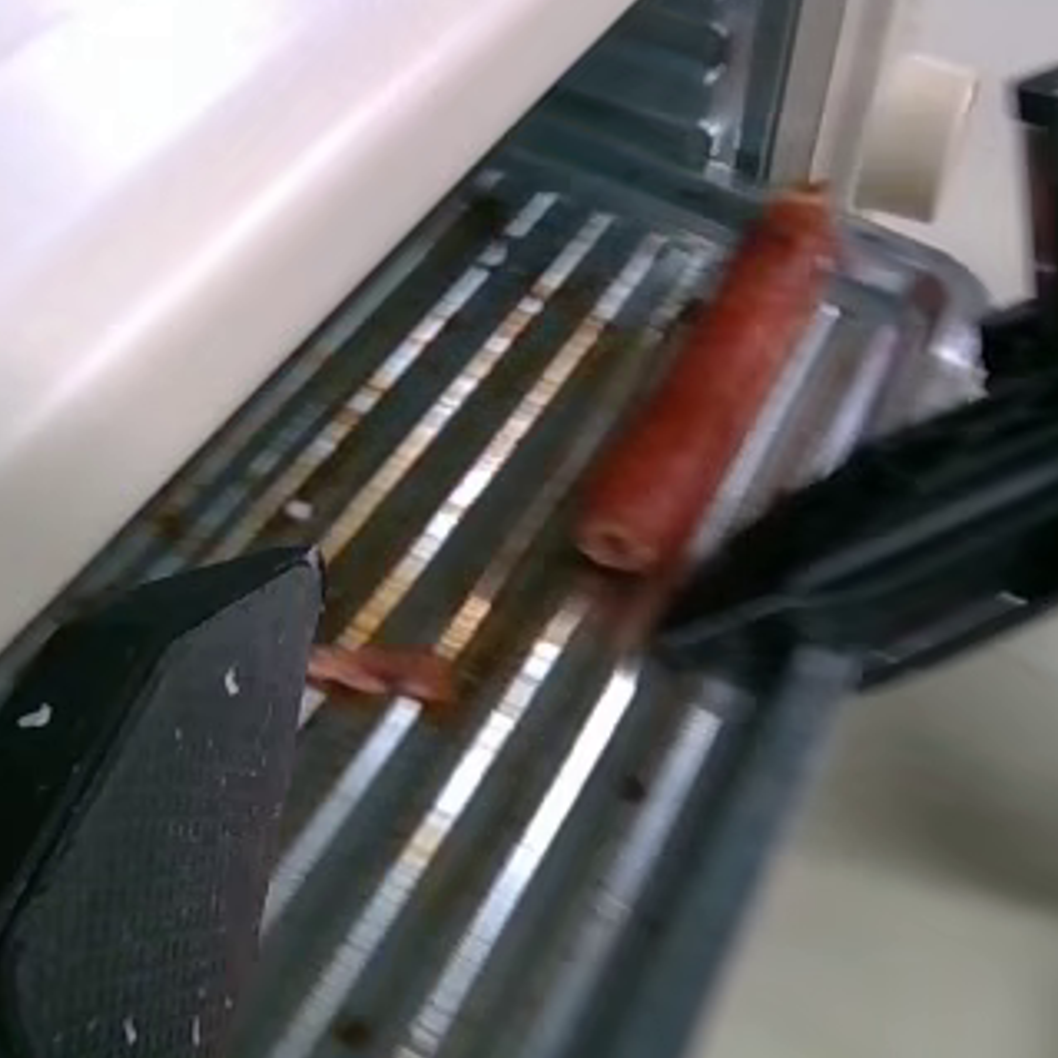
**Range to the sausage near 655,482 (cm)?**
19.6

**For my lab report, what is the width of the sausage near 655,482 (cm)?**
1.6

